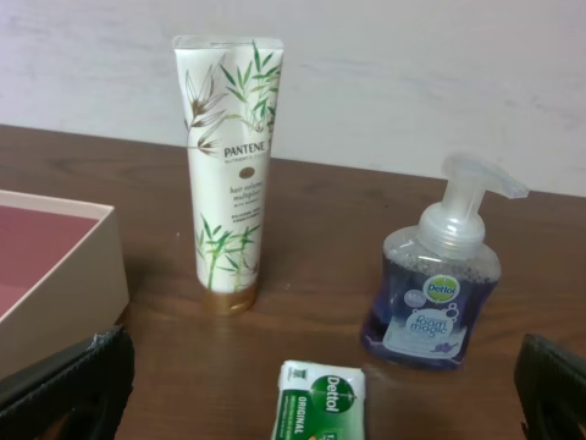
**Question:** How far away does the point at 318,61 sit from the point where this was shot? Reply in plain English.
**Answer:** The z-distance from the camera to the point at 318,61 is 52.7 cm.

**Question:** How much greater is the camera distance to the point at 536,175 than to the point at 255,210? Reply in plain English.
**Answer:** Depth-wise, the point at 536,175 exceeds the point at 255,210 by 28.4 cm.

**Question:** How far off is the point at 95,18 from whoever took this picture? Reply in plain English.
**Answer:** From the viewpoint of this photo, the point at 95,18 is 53.0 cm away.

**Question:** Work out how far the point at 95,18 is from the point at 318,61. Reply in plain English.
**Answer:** The actual distance between the point at 95,18 and the point at 318,61 is close to 29.4 cm.

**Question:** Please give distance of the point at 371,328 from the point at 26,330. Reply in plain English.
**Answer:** Straight-line distance, the point at 371,328 to the point at 26,330: 21.9 cm.

